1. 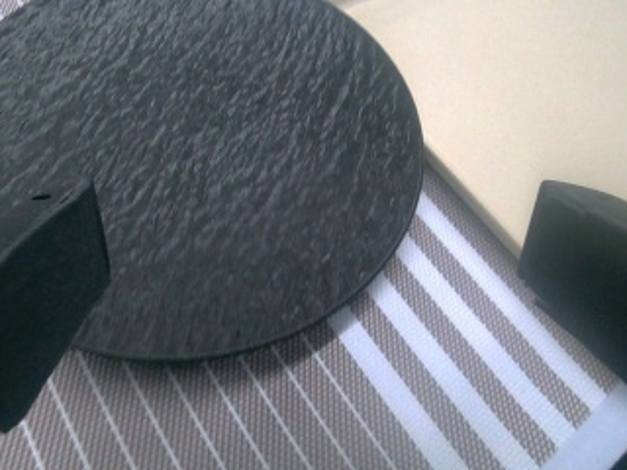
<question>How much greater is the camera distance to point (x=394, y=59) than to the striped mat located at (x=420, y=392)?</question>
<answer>around 0.075 m</answer>
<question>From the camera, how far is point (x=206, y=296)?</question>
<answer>around 0.158 m</answer>
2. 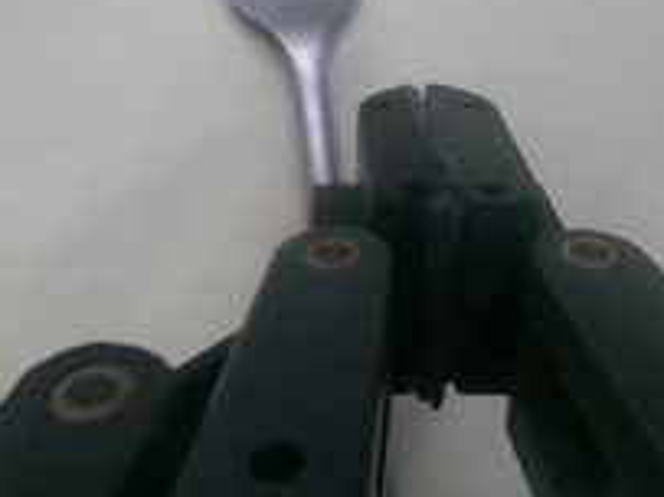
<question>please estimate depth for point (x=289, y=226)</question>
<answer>around 0.120 m</answer>
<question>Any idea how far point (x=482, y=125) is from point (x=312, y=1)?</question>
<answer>around 0.041 m</answer>
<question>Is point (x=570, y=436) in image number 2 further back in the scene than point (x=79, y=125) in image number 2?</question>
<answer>nope</answer>
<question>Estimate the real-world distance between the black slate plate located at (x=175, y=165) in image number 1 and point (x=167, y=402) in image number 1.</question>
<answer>around 0.100 m</answer>
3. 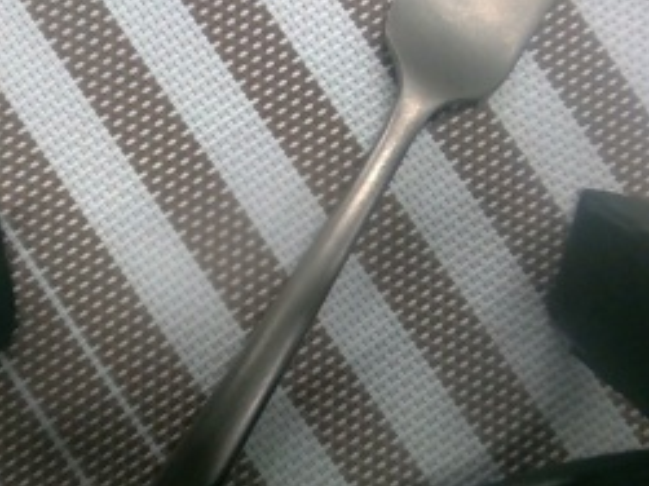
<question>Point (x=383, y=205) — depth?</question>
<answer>around 0.096 m</answer>
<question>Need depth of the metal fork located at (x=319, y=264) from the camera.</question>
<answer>around 0.090 m</answer>
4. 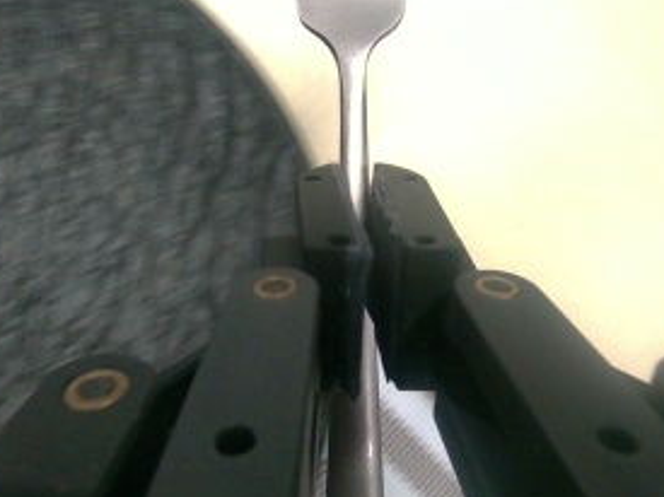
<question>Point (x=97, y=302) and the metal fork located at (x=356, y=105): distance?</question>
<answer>around 0.081 m</answer>
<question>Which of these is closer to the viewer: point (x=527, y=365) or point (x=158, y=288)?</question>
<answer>point (x=527, y=365)</answer>
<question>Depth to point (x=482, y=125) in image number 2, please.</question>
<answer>around 0.099 m</answer>
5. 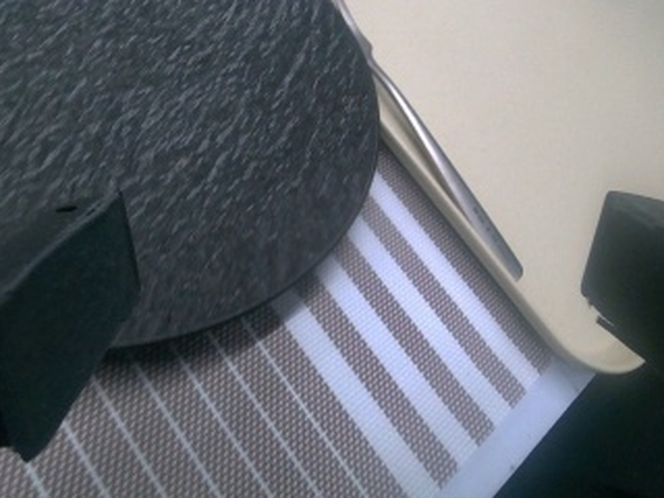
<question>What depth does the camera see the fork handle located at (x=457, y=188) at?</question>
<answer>around 0.215 m</answer>
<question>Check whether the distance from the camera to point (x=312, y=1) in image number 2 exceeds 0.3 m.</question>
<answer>nope</answer>
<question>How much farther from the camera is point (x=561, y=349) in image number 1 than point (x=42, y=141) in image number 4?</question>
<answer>0.061 m</answer>
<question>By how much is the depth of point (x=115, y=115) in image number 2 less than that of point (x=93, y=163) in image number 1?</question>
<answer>0.064 m</answer>
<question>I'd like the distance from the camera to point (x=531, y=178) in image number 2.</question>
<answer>around 0.087 m</answer>
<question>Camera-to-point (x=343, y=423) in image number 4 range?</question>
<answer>around 0.093 m</answer>
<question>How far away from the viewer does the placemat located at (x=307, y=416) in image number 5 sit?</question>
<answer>around 0.161 m</answer>
